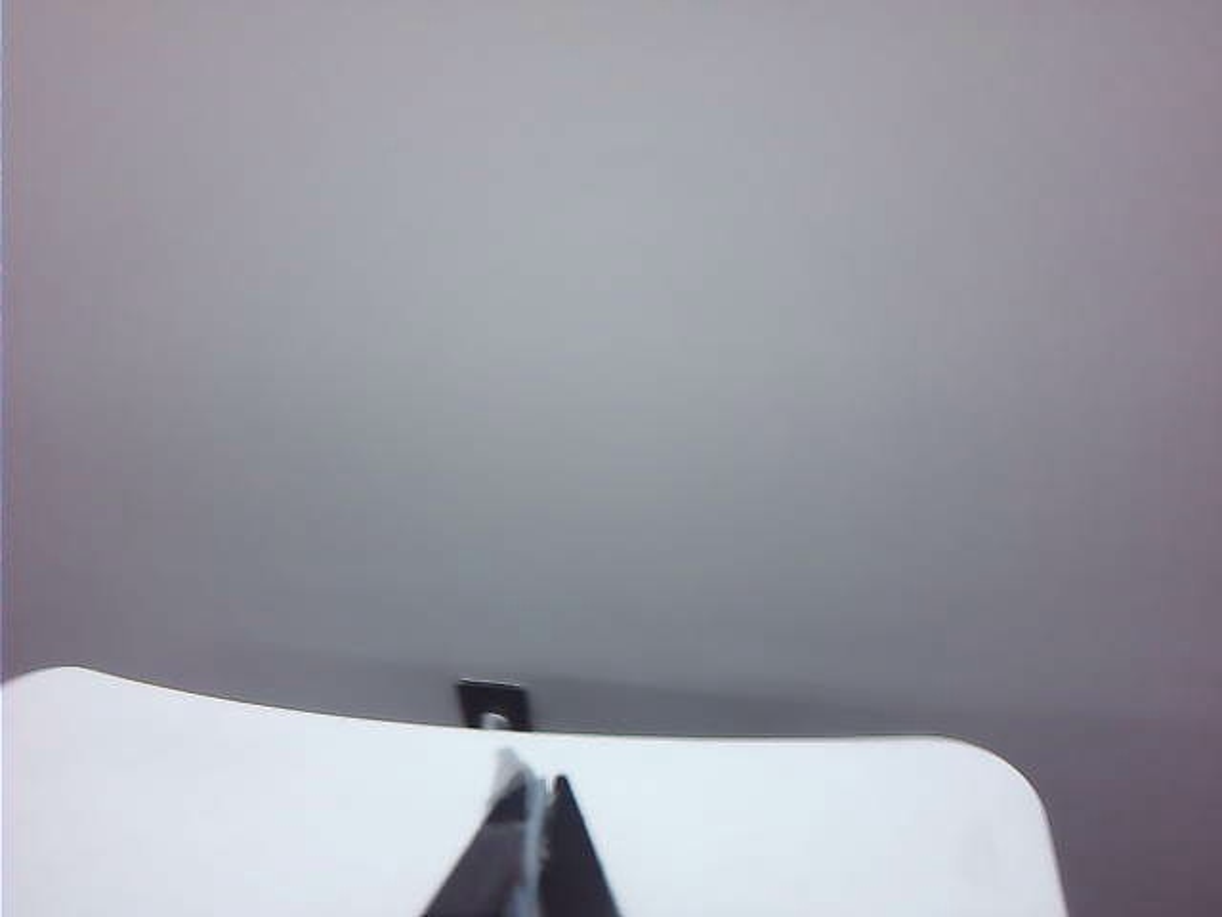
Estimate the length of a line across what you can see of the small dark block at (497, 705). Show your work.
Physical span ≈ 9.2 cm
Opposite edges: (458, 703), (532, 707)
Span in pixels = √((532 - 458)² + (707 - 703)²) = 74 px
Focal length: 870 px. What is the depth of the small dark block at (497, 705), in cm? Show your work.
Depth = focal length · physical span / span in pixels = 870 · 9.2 / 74 = 108.2 cm
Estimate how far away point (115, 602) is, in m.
1.114
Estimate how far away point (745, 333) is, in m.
0.761
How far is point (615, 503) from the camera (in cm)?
86.3
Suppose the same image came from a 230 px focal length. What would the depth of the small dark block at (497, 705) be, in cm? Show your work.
Depth = focal length · physical span / span in pixels = 230 · 9.2 / 74 = 28.6 cm
